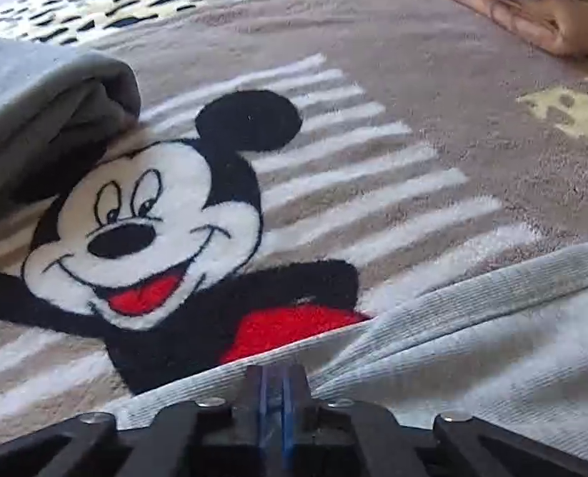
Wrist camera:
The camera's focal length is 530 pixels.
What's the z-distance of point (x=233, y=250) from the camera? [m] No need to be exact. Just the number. 0.21
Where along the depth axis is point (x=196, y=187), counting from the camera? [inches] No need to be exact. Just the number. 10
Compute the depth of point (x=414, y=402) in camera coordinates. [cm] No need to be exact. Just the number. 15
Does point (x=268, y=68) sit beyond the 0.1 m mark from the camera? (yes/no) yes
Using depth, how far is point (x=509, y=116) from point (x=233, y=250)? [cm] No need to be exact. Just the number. 18
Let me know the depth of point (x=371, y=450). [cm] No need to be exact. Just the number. 8
